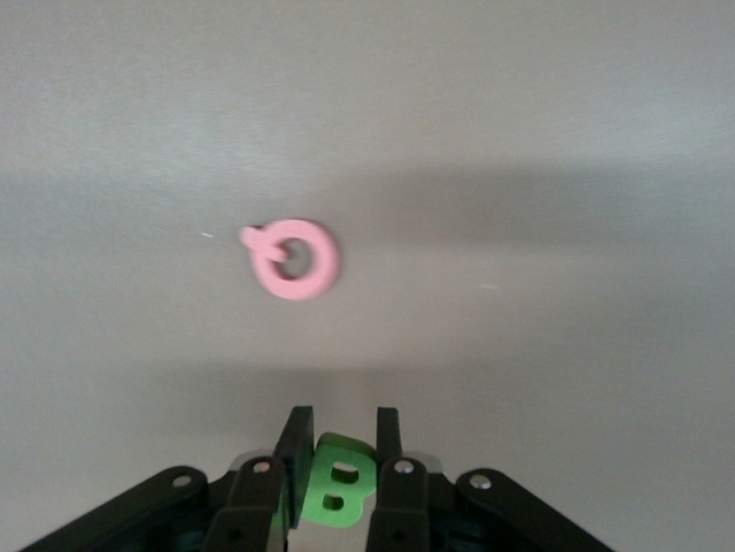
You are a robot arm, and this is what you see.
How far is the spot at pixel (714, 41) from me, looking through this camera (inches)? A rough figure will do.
Maybe 6 in.
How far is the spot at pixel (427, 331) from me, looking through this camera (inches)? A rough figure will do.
Maybe 8 in.
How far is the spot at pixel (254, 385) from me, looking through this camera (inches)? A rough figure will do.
Maybe 8 in.
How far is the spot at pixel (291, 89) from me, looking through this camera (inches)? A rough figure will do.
Maybe 7 in.
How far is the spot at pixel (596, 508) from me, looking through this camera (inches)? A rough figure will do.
Maybe 8 in.
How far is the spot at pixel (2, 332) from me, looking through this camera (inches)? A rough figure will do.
Maybe 8 in.
